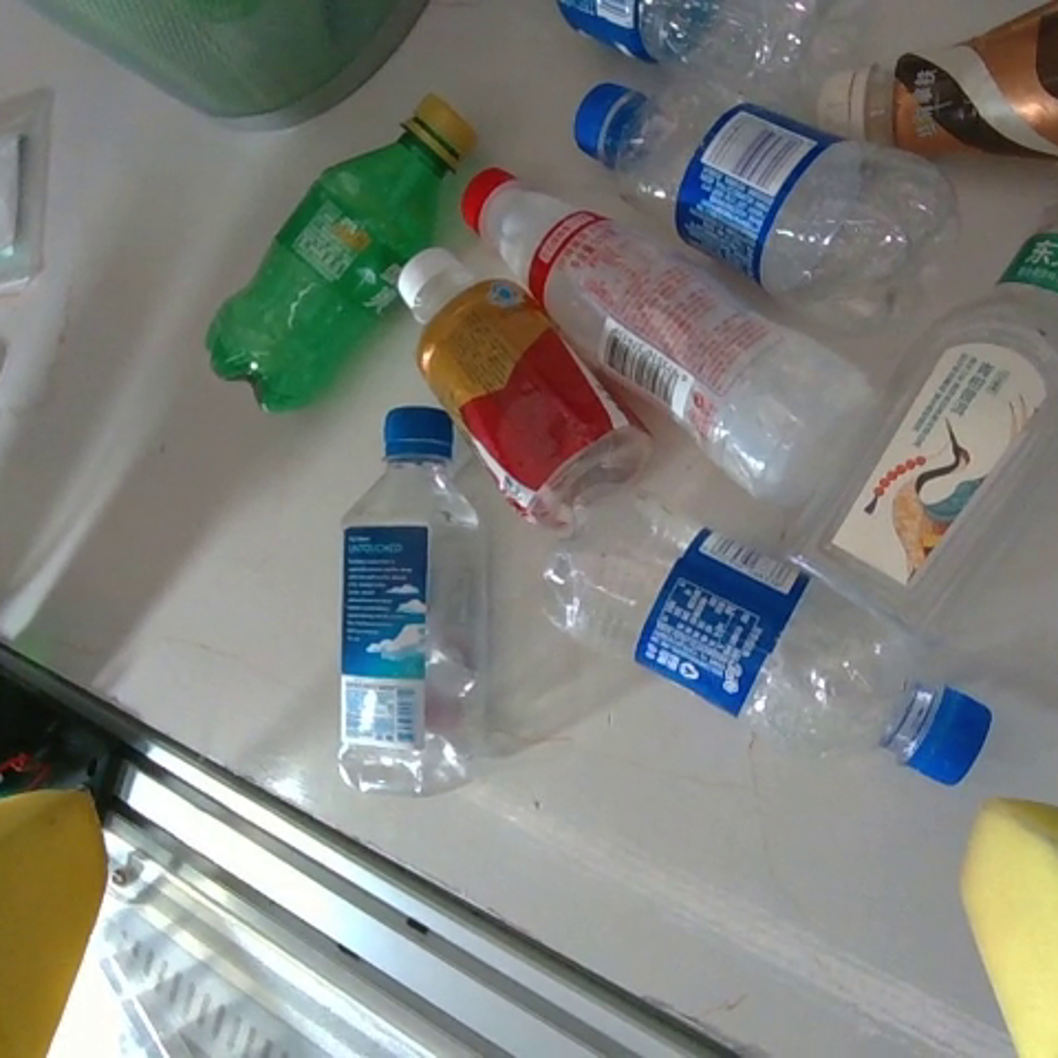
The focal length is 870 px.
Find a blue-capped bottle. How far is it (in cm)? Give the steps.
Position in the image: (838, 225)
Endpoints: (735, 267), (784, 118)
Span in pixels = sqrt((784 - 735)**2 + (267 - 118)**2) = 157 px
Real span ~ 5.3 cm
Distance from the camera = focal length * real span / span in pixels = 870 * 5.3 / 157 = 29.4 cm
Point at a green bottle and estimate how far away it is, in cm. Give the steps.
Position in the image: (294, 325)
Endpoints: (252, 381), (453, 113)
Span in pixels = sqrt((453 - 252)**2 + (381 - 113)**2) = 335 px
Real span ~ 15.3 cm
Distance from the camera = focal length * real span / span in pixels = 870 * 15.3 / 335 = 39.7 cm
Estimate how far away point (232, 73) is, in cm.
42.9
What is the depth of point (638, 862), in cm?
35.2
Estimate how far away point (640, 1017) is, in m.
0.35
